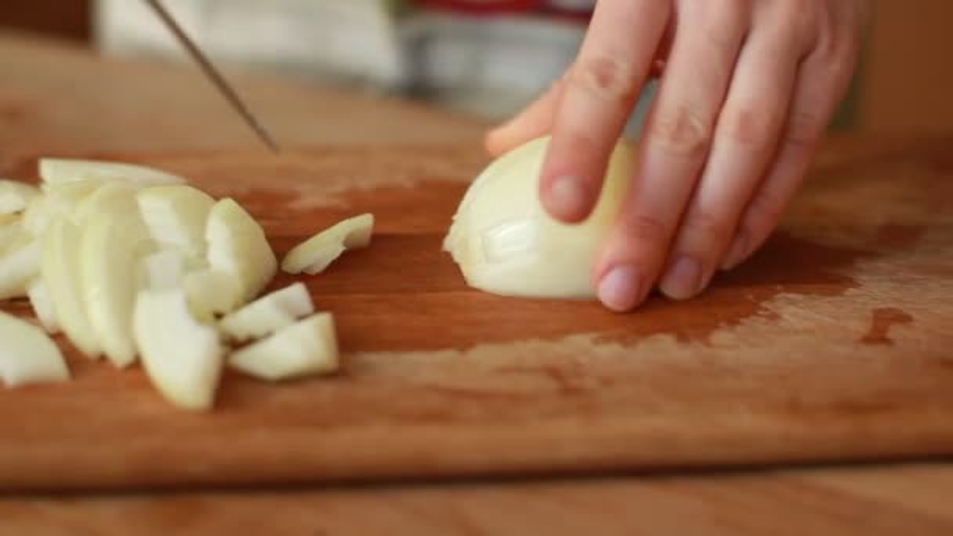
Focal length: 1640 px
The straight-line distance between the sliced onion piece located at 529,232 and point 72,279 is 118 millimetres.
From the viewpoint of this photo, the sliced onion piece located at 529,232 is 434 millimetres away.
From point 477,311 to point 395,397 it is 54 millimetres.
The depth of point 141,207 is 439 millimetres.
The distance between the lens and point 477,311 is 433 millimetres.
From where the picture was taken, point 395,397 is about 386 millimetres away.
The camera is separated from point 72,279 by 410 millimetres.
